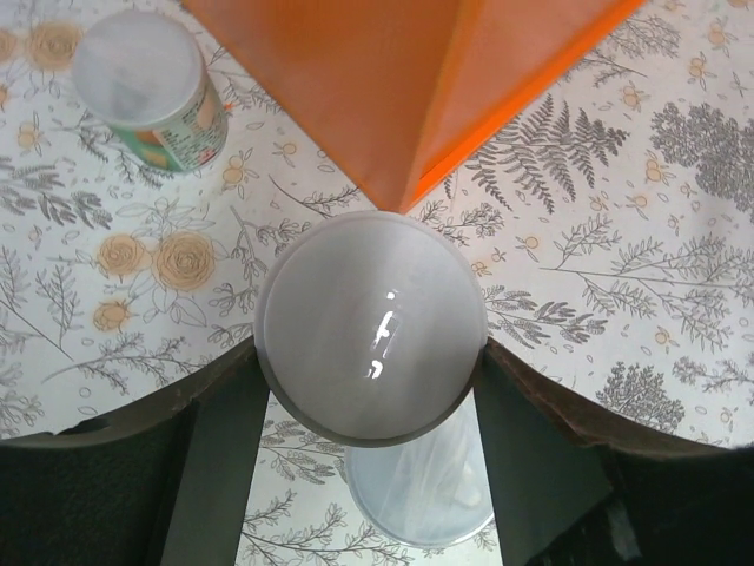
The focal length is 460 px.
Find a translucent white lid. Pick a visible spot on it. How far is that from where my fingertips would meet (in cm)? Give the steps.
Where the fingertips would meet: pixel (368, 347), depth ≈ 14.9 cm
Translucent white lid: pixel (137, 70), depth ≈ 23.9 cm
Forward = object depth - fingertip depth = 23.9 - 14.9 = 9.0 cm
Right of the fingertips ≈ -12.4 cm
Down from the fingertips ≈ -13.4 cm
Distance = sqrt(forward^2 + right^2 + down^2) = sqrt(9.0^2 + (-12.4)^2 + (-13.4)^2) = 20.4 cm
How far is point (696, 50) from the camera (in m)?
0.349
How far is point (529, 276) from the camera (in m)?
0.306
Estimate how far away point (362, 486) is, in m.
0.195
